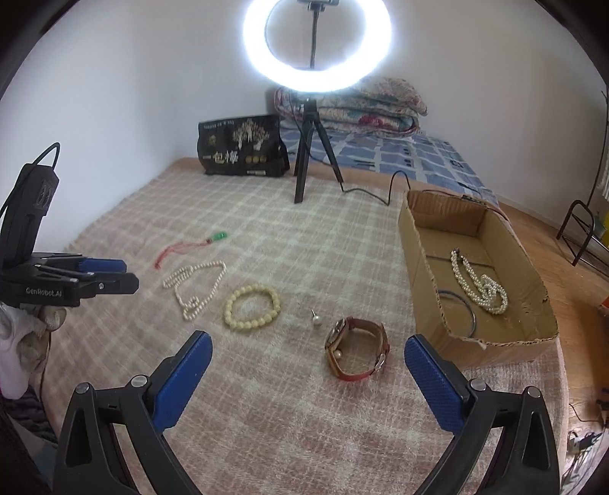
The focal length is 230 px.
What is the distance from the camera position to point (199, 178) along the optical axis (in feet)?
1.756

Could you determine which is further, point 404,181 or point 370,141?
point 370,141

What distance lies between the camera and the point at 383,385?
0.178m

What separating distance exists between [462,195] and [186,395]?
607mm

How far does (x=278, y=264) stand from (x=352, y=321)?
125mm

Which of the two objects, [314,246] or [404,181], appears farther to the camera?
[404,181]

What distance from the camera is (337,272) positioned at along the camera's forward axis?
281mm

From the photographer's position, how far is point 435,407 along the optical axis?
0.218 feet

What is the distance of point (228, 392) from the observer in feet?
0.575

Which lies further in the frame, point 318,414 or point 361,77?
point 361,77

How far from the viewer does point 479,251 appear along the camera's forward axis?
0.987 ft

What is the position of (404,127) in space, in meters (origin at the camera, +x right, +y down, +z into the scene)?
(0.462, -0.645, 0.901)

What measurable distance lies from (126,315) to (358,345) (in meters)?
0.278

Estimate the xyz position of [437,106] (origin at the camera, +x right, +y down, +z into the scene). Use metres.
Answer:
(0.841, -1.012, 1.077)

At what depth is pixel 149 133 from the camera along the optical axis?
494mm

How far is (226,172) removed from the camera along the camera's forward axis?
0.532 metres

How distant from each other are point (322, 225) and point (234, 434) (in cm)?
30.1
